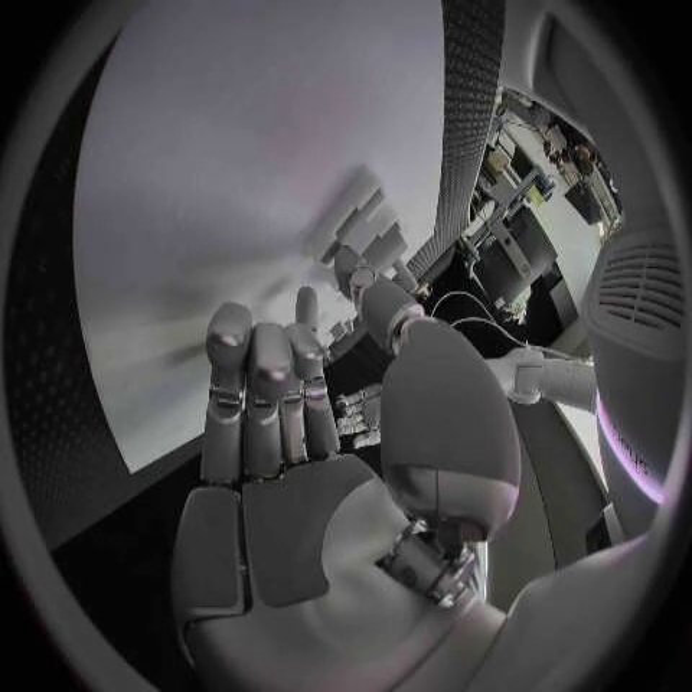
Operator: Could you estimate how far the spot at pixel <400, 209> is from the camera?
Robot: 15.9 centimetres
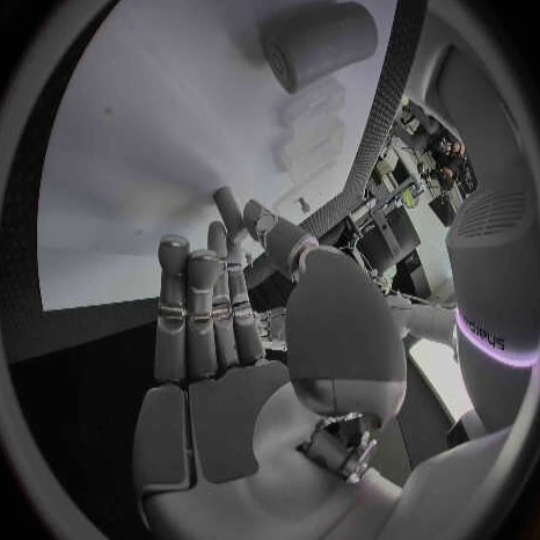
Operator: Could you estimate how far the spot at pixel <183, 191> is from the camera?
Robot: 10.9 centimetres
